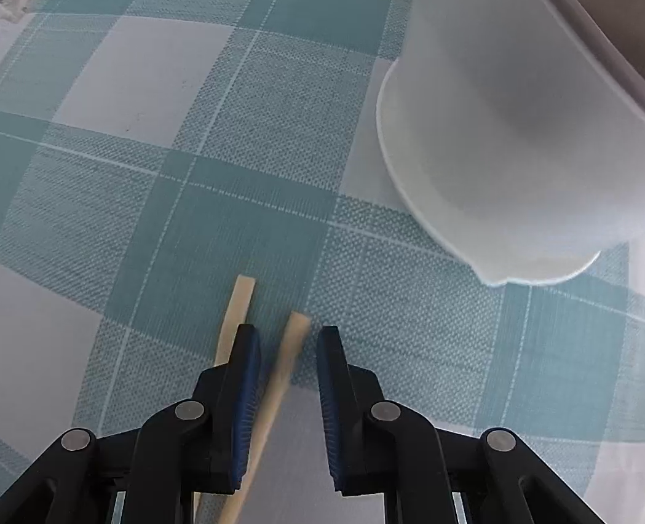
the camera and point (266, 79) more than 200 mm apart? Reply YES or NO.

NO

How far into the scene is point (447, 213), counting from the camera (mm)?

Approx. 118 mm

What is the distance between the camera and point (52, 55) (mm)?

Approx. 138 mm

how far apart point (52, 55) and point (266, 79)
Answer in mm.

Approx. 122 mm

Is point (444, 253) more than 300 mm from where the picture was taken? Reply YES or NO.

NO

What's the depth of point (333, 241) in this frame (mm)?

Approx. 129 mm

Looking at this photo, what's the depth of point (342, 409) (mm)?

Approx. 81 mm

the camera and point (335, 232) more than 66 mm apart? Reply YES or NO.

YES

